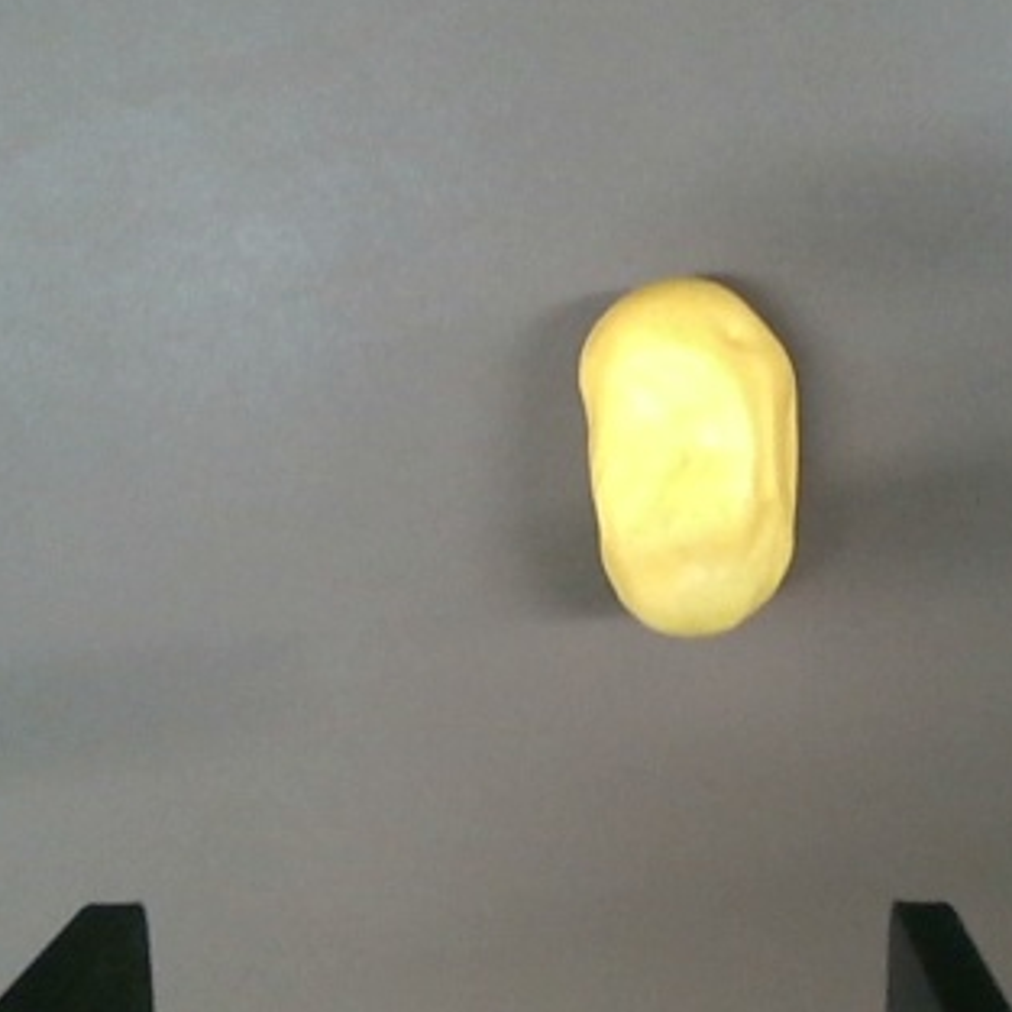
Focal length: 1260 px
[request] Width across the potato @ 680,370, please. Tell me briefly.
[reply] Edge to edge, the potato @ 680,370 spans 5.2 cm.
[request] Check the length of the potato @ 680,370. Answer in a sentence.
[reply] The span of the potato @ 680,370 along its longest direction is 8.9 cm.
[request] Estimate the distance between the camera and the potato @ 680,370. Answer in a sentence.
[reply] Judging by eye, the potato @ 680,370 is 29.8 cm from the camera.
